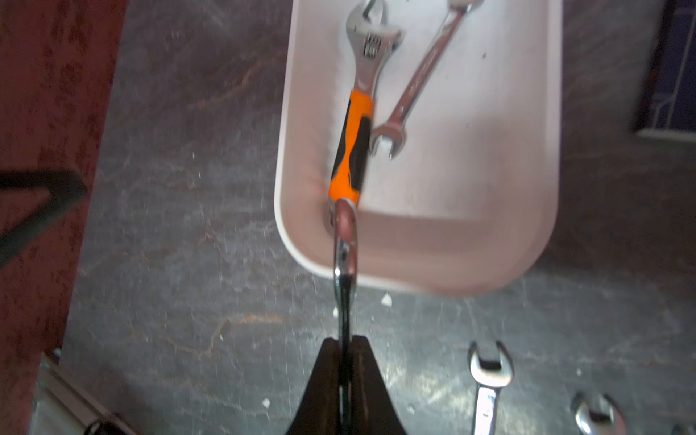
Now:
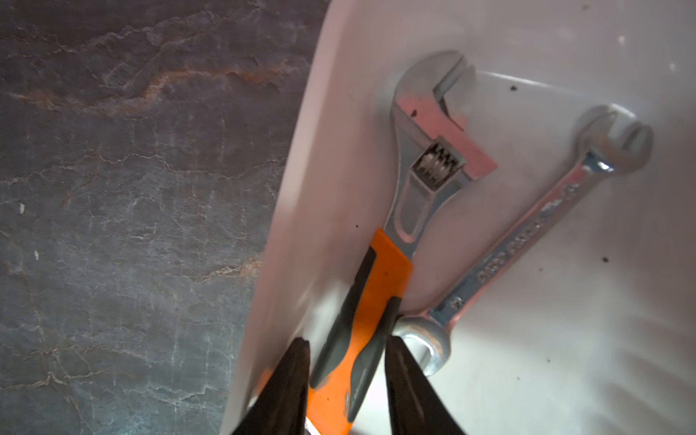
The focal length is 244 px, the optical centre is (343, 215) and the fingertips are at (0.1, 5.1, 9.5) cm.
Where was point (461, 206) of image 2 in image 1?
[395, 65]
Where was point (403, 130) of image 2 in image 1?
[355, 37]
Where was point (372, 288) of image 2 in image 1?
[352, 116]
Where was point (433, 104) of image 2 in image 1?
[363, 21]
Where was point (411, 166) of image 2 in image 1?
[362, 54]
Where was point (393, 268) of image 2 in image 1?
[360, 102]
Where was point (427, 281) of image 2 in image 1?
[385, 108]
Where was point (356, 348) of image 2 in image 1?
[349, 149]
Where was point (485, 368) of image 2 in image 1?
[430, 144]
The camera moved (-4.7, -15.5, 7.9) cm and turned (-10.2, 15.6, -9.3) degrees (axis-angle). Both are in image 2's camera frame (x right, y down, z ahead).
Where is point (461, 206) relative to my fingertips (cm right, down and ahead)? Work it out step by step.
Match in image 1: (395, 65)
Lens distortion: small, but non-square pixels can throw off triangulation
Depth by eye ≈ 12.3 cm
Right of the camera = (x - centre x) * depth / focal length = (461 - 343) * 12.3 / 244 = 5.9 cm
Down from the camera = (y - centre y) * depth / focal length = (206 - 215) * 12.3 / 244 = -0.5 cm
Offset = (right, down, depth) - fingertips = (5.9, -0.5, 12.3) - (0.1, 5.1, 9.5) = (5.8, -5.6, 2.8) cm
Between the fingers? no
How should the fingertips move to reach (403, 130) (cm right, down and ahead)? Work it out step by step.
Match in image 1: (355, 37)
Lens distortion: small, but non-square pixels can throw off triangulation
Depth by eye ≈ 11.7 cm
Right of the camera ≈ 2.9 cm
Down from the camera ≈ -3.8 cm
Offset = (right, down, depth) - fingertips = (2.9, -3.8, 11.7) - (0.1, 5.1, 9.5) = (2.8, -8.9, 2.2) cm
Between the fingers? no
